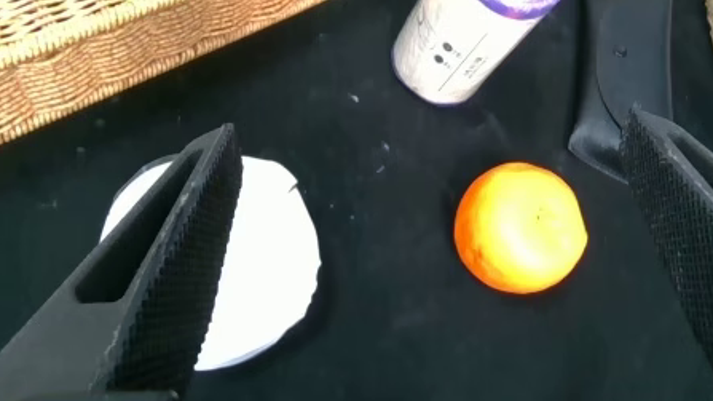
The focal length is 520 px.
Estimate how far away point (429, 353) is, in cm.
28.4
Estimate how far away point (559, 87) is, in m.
0.389
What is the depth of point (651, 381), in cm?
31.9
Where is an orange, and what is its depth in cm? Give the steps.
Position in the image: (520, 226)
Opposite edges: (472, 181), (566, 275)
Size in the image = √((566 - 472)² + (275 - 181)²) = 133 px
Physical size ≈ 7.3 cm
Depth = focal length × physical size / size in the image = 520 × 7.3 / 133 = 28.5 cm
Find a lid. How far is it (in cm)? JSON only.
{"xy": [263, 264], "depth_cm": 24.8}
